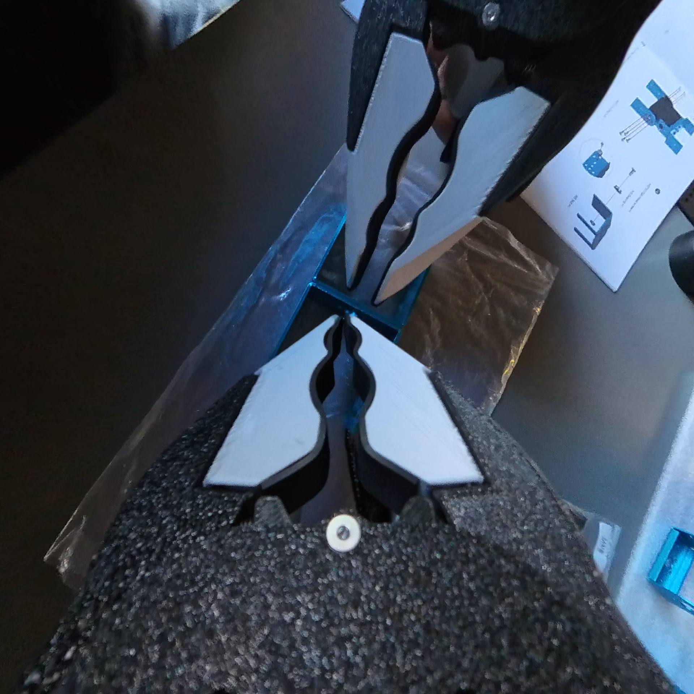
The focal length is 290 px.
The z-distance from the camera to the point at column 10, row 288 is 5.6 inches.
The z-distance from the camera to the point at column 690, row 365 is 9.3 inches.
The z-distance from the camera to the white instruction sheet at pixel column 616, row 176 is 9.3 inches.
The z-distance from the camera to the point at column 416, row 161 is 7.9 inches.
